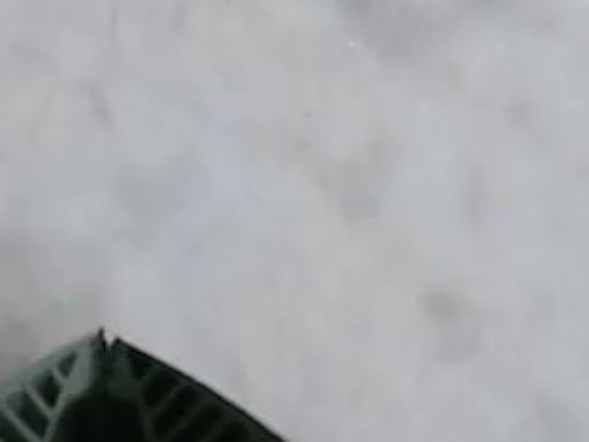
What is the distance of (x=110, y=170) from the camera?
0.14m

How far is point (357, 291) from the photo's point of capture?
0.14 meters

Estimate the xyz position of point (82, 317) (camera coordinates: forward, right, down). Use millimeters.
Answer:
(140, -30, 14)

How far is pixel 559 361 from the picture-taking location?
137 millimetres

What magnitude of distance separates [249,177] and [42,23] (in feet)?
0.13

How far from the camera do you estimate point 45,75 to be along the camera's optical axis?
0.475 feet

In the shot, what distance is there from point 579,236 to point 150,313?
59mm

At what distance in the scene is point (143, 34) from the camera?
0.14 m

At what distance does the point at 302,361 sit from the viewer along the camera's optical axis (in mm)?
138

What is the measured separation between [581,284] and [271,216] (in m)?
0.04

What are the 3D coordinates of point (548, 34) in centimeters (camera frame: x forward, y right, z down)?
(14.3, 3.5, -2.6)

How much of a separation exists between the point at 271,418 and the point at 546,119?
55mm

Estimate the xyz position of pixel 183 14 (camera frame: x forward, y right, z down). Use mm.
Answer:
(145, -16, -31)

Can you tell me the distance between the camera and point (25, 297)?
141mm

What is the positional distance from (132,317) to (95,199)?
1.8 cm

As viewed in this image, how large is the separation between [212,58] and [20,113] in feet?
0.10

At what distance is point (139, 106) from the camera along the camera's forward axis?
0.14 m

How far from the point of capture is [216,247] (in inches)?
5.54
